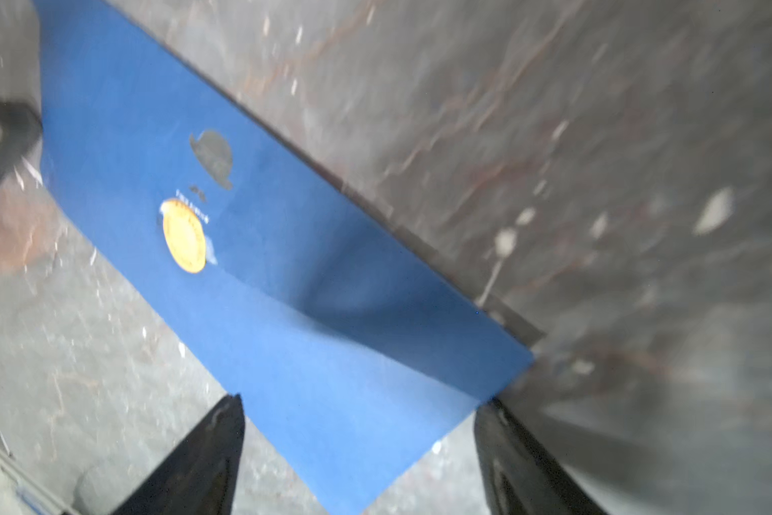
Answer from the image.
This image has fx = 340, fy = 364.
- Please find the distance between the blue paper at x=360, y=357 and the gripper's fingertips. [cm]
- Around 1.7 cm to the blue paper at x=360, y=357.
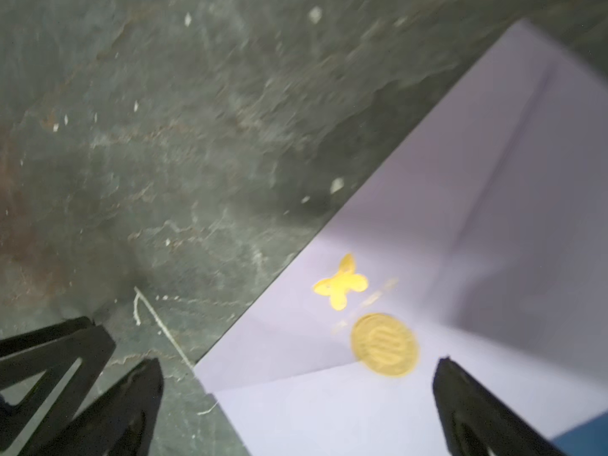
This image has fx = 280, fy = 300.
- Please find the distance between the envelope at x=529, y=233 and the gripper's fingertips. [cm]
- Around 9.1 cm to the envelope at x=529, y=233.
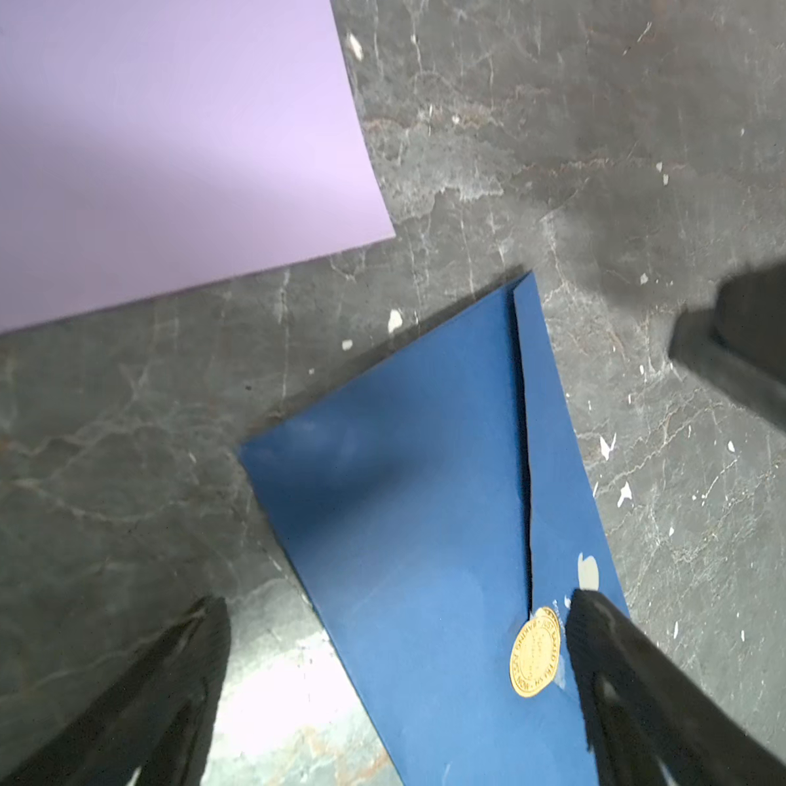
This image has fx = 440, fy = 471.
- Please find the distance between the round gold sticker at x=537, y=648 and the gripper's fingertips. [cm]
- Around 8.6 cm to the round gold sticker at x=537, y=648.
